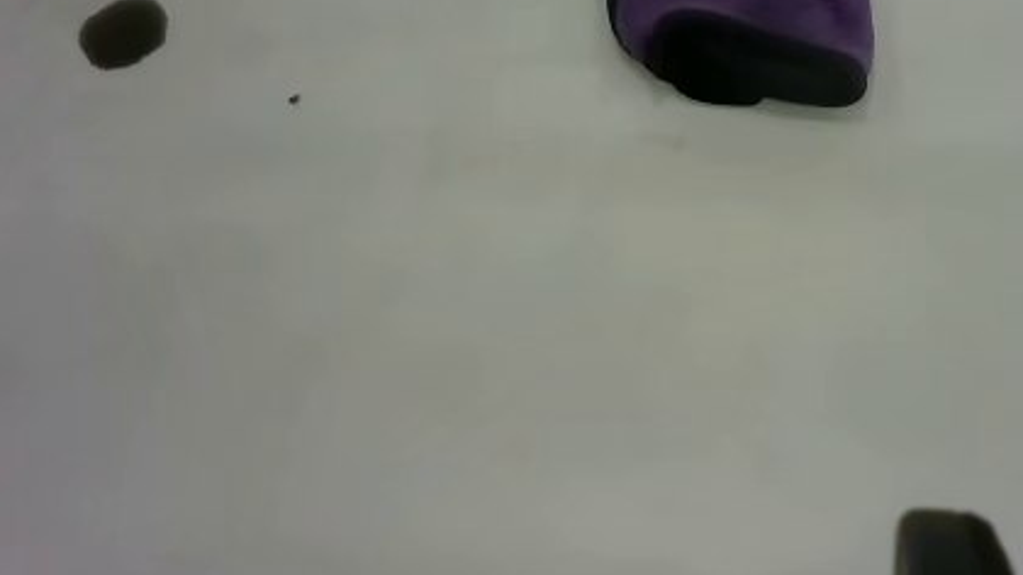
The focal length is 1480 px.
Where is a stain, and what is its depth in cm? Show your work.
Pixel: (120, 35)
Endpoints: (83, 53), (163, 13)
Size in the image = sqrt((163 - 83)^2 + (53 - 13)^2) = 89 px
Actual size: about 3.5 cm
Depth = focal length * actual size / size in the image = 1480 * 3.5 / 89 = 58.2 cm
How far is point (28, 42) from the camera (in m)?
0.596
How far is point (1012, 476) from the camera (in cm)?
48.8
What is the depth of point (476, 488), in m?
0.492
